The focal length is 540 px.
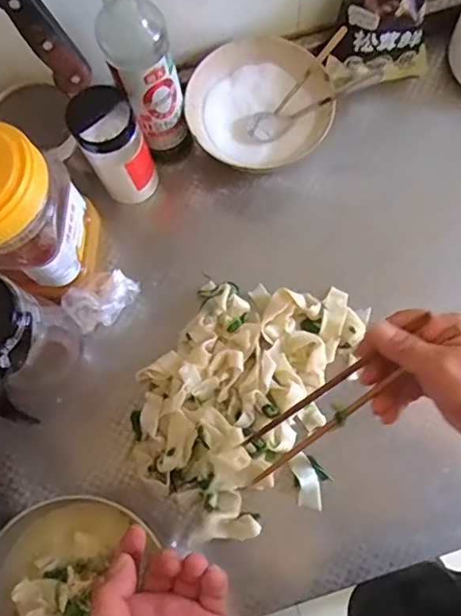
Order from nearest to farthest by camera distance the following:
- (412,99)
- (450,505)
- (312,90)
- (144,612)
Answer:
(144,612), (450,505), (312,90), (412,99)

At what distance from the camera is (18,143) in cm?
49.6

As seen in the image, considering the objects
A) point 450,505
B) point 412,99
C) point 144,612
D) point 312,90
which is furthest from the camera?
point 412,99

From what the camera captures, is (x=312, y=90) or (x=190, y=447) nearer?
(x=190, y=447)

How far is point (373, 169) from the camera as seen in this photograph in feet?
2.225

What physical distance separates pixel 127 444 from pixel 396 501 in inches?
11.42

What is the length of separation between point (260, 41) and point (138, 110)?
16.4 centimetres

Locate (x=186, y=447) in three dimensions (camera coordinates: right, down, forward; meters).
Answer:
(-0.045, 0.141, 0.541)

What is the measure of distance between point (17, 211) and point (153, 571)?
12.55 inches

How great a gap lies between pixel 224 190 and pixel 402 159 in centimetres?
22.5

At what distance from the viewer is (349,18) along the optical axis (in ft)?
2.016

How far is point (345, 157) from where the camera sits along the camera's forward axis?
67.9 centimetres

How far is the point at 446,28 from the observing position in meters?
0.653

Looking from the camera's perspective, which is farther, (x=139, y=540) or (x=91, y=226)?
(x=91, y=226)

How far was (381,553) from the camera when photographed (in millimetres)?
527

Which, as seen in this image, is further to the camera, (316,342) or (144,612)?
(316,342)

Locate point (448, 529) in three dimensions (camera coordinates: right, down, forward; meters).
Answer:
(0.222, 0.226, 0.522)

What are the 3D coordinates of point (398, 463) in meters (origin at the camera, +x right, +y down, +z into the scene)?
(0.178, 0.164, 0.551)

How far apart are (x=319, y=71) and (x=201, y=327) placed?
31.2 centimetres

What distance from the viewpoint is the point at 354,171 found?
67.8 cm

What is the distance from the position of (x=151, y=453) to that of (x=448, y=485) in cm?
30.9

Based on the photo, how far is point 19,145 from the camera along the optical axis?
49.6 cm

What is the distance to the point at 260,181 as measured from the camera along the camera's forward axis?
2.164 ft
